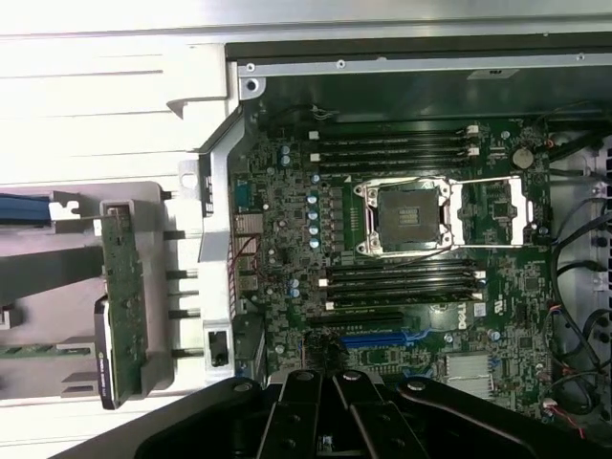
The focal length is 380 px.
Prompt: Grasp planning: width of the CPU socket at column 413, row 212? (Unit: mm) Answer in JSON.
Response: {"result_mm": 70}

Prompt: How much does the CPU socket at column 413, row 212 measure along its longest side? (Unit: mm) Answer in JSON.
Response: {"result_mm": 139}

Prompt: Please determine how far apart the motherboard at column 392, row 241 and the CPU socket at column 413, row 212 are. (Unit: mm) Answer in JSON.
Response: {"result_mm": 34}

